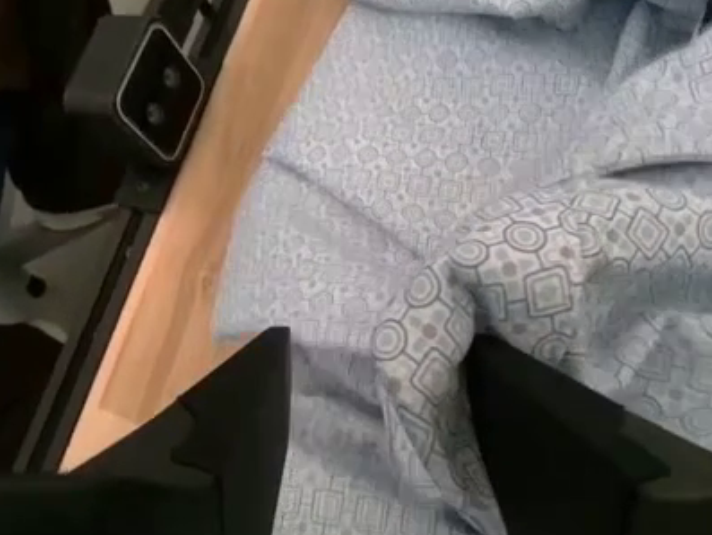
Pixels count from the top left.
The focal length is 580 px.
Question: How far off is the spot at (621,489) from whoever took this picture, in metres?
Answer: about 0.063 metres

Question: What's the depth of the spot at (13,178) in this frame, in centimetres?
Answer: about 77.2 centimetres

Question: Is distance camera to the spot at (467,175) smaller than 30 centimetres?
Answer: yes

